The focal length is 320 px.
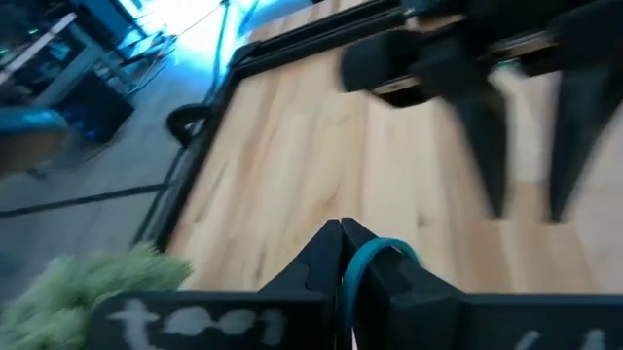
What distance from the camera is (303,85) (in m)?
0.48

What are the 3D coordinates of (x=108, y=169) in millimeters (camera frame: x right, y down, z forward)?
(-1743, -73, 2661)

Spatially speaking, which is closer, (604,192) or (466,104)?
(466,104)

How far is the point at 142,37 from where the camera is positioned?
440.5cm

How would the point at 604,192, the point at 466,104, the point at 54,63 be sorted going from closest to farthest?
the point at 466,104 < the point at 604,192 < the point at 54,63

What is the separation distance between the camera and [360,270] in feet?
0.25

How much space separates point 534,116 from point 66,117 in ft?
11.28

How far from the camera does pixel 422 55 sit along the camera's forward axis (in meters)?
0.16

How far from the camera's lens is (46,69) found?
2.96m

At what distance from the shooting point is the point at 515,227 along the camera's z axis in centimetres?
23.3

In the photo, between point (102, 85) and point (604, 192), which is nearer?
point (604, 192)

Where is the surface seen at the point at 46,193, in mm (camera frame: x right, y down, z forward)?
(-2495, 147, 2912)

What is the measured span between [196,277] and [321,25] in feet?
1.45

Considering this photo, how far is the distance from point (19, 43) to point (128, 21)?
1.67m

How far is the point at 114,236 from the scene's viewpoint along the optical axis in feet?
6.64

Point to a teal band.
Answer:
(361, 257)

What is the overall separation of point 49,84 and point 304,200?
12.129 feet

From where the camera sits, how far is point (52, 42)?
295.2 cm
